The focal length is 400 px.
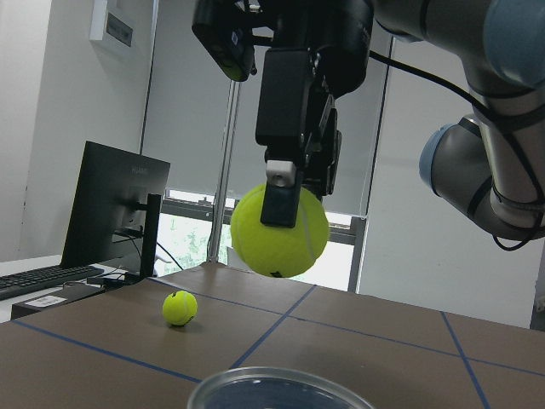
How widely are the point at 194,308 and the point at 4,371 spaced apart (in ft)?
1.105

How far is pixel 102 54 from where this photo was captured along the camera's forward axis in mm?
2447

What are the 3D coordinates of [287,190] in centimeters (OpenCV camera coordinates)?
(1.0, -1.0, 25.3)

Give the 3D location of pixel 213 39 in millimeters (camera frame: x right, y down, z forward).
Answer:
(-44, -125, 296)

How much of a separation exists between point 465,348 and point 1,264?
146.8 centimetres

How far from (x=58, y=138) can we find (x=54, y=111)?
5.91 inches

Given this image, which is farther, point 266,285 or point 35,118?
point 35,118

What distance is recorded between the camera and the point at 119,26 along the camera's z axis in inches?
99.01

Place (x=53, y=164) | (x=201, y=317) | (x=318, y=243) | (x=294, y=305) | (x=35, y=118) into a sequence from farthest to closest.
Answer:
(x=53, y=164)
(x=35, y=118)
(x=294, y=305)
(x=201, y=317)
(x=318, y=243)

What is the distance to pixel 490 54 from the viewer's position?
29.4cm

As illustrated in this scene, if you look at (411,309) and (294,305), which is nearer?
(294,305)

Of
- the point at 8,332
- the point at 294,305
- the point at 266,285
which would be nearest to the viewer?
the point at 8,332

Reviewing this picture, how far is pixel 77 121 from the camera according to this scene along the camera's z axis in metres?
2.332

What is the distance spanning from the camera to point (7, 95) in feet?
6.775

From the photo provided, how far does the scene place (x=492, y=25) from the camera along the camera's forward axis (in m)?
0.285

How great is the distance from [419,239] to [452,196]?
1921 mm

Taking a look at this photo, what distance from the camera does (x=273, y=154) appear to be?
0.813ft

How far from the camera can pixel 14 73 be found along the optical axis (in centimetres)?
205.7

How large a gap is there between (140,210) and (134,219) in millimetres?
33

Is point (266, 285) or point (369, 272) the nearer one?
point (266, 285)

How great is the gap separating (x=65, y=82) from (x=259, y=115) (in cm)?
235.5

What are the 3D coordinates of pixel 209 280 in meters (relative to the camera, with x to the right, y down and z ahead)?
(-0.185, 0.220, 1.165)

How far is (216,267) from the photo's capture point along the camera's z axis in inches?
53.63
